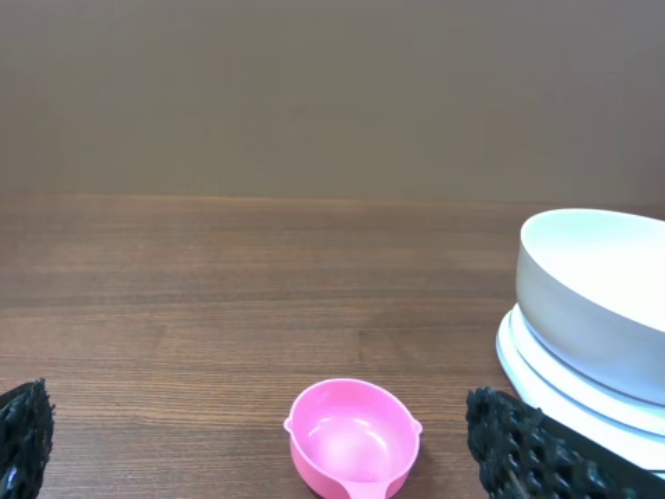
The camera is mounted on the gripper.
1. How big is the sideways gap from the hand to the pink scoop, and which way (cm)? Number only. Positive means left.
-5.1
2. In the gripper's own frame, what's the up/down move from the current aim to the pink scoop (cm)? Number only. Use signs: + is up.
-15.6
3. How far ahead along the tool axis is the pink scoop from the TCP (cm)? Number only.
13.8
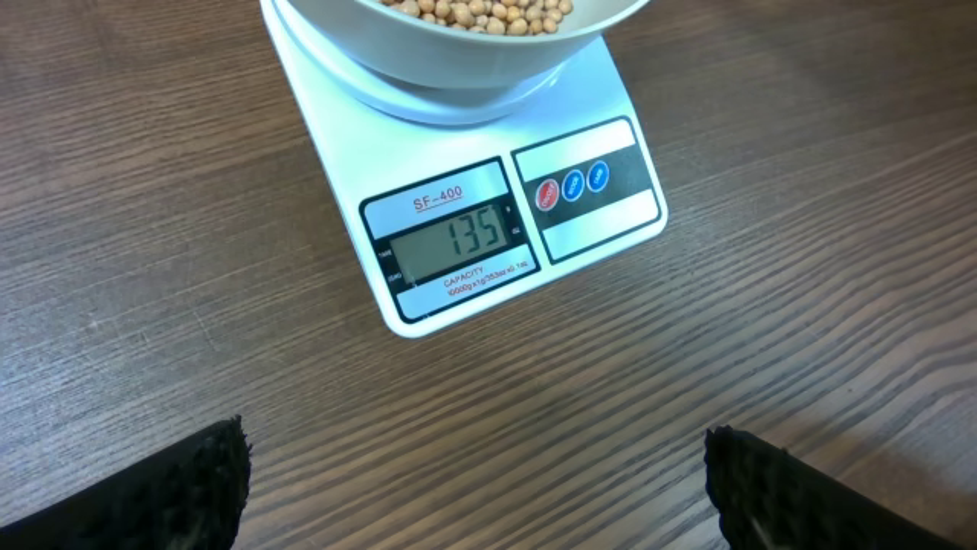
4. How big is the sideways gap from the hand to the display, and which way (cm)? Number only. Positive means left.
1.1
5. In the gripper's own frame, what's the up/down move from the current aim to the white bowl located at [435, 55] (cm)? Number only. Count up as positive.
6.6
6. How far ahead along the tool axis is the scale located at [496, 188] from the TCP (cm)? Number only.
14.7
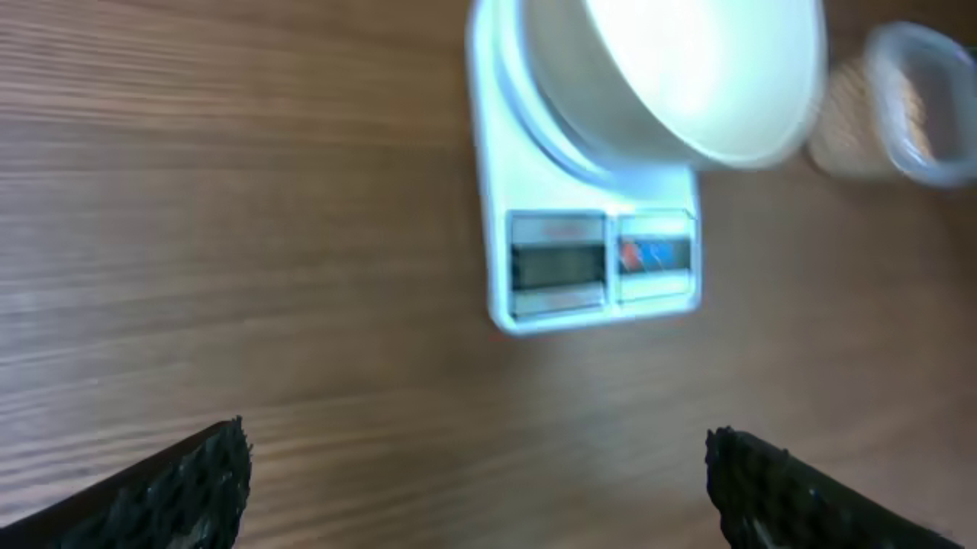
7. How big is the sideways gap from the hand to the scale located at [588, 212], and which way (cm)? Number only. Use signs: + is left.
-5.5
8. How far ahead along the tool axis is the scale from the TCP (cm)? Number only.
19.3
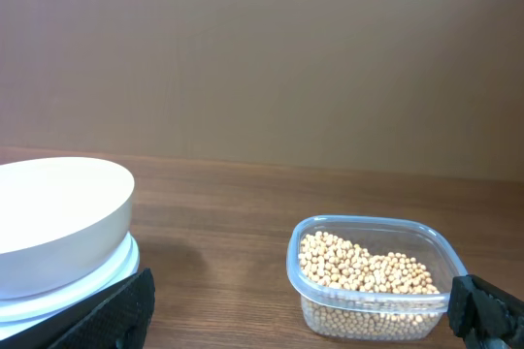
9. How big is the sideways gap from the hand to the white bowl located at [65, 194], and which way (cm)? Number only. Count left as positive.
27.2
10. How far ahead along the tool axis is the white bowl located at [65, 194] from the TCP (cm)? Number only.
23.4
